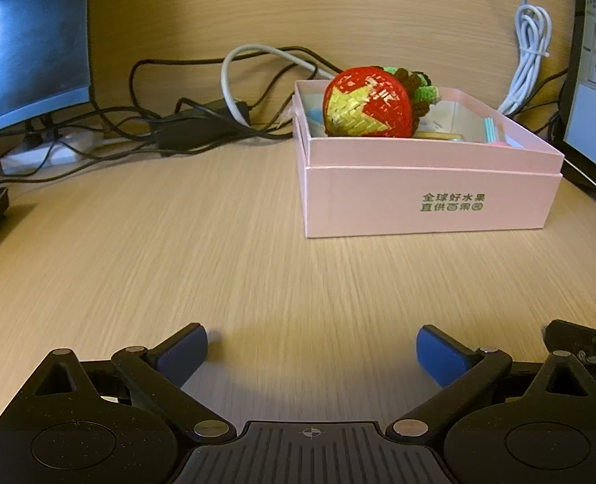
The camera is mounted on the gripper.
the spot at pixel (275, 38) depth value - 0.348 meters
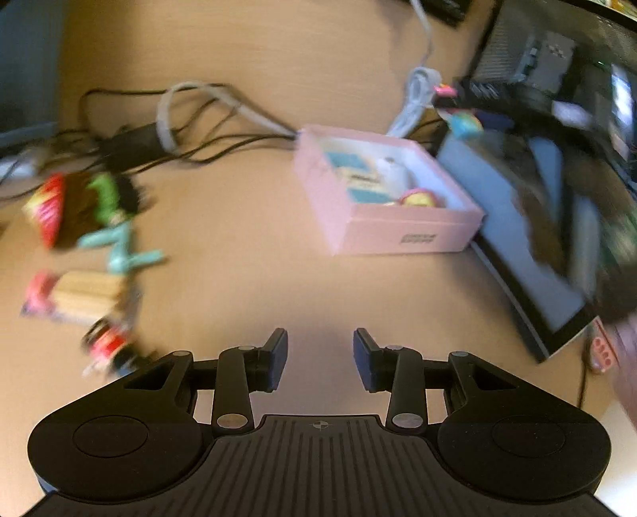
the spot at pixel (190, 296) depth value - 0.229 meters
